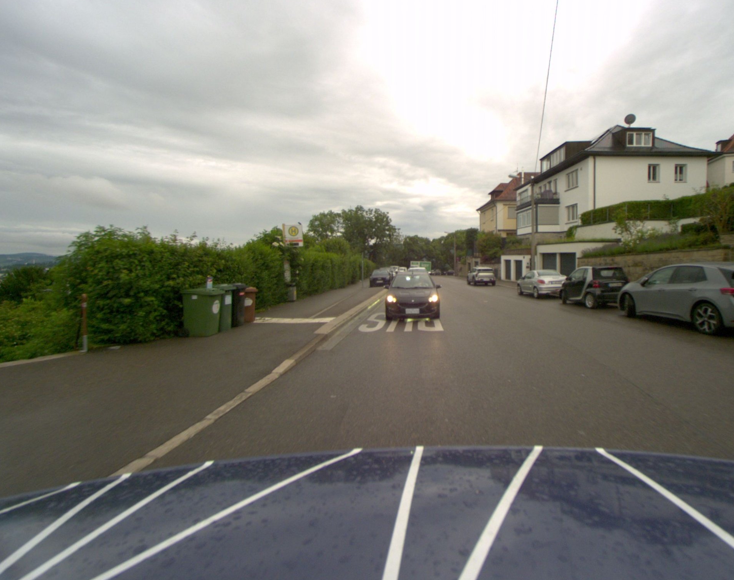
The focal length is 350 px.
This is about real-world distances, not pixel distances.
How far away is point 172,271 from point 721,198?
1695cm

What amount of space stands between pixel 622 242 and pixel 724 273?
37.7 feet

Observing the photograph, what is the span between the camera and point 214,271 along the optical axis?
934cm

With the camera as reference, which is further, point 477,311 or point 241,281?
point 477,311

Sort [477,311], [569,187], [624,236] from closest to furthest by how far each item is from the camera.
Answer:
[477,311]
[624,236]
[569,187]

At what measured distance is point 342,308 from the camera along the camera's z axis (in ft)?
45.2

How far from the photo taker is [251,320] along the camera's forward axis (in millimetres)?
9799

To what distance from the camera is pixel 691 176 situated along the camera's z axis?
26.3 meters

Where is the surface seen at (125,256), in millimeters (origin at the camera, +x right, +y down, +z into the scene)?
(-4250, -623, 7073)

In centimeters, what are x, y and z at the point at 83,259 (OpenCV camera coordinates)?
(-529, -60, 762)

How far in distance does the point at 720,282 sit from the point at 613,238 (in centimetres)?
1669

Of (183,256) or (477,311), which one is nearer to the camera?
(183,256)

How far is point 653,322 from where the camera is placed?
853cm

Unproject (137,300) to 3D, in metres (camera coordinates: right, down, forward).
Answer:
(-4.09, 0.16, 7.19)

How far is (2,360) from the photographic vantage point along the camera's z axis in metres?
23.4

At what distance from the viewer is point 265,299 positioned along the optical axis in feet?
43.6

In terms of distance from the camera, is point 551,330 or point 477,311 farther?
point 477,311

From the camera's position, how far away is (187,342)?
25.8 ft

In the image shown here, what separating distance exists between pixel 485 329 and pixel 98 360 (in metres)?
7.75

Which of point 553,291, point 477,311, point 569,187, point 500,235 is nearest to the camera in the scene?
point 477,311

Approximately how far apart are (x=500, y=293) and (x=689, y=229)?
30.6 feet

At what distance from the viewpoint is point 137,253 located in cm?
724

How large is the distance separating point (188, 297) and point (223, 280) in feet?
6.68
